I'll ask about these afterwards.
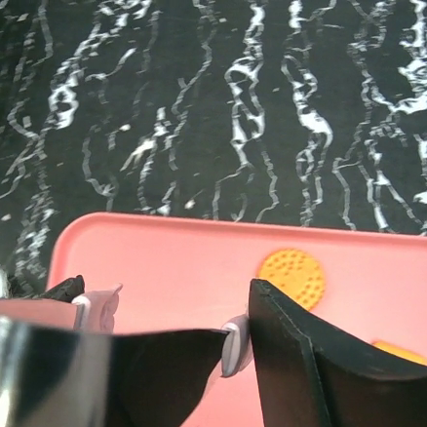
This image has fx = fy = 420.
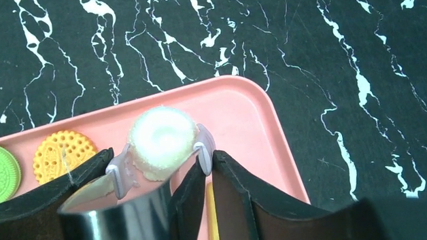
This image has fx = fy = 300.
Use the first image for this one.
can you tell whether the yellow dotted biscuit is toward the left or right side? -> right
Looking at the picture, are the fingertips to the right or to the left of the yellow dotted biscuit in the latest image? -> right
